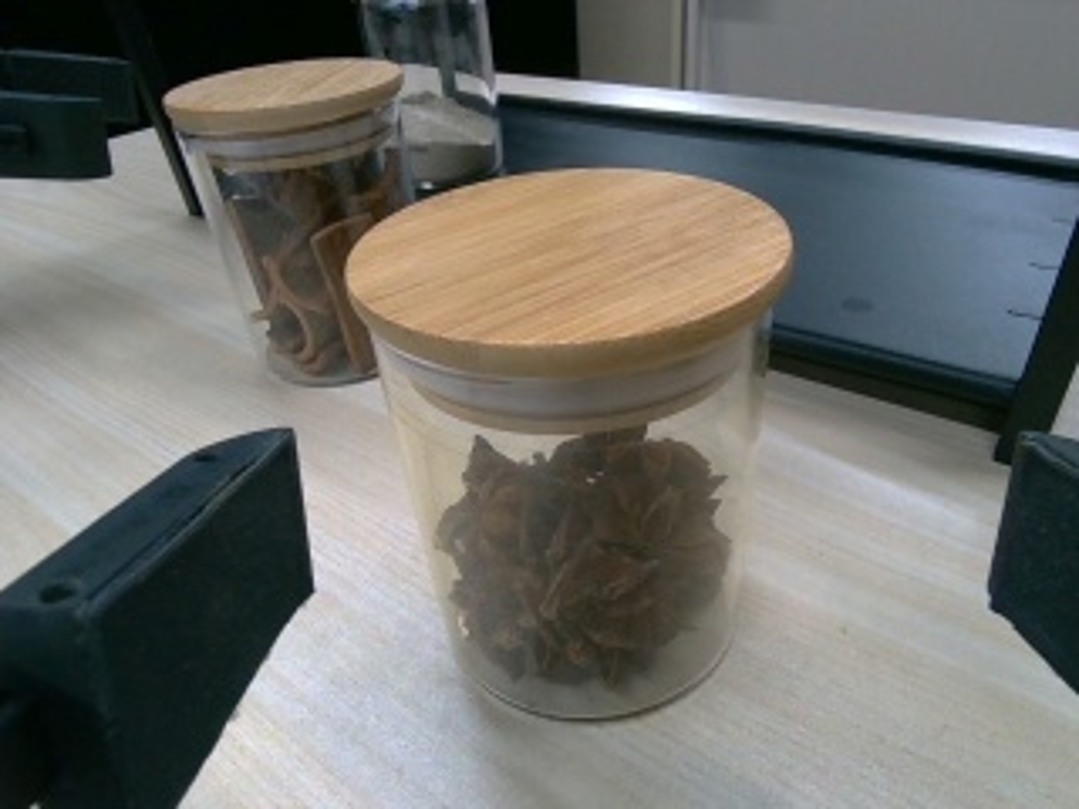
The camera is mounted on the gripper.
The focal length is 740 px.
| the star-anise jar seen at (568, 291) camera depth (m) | 0.10 |
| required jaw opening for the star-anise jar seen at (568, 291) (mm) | 55 |
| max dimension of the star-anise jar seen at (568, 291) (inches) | 4 |
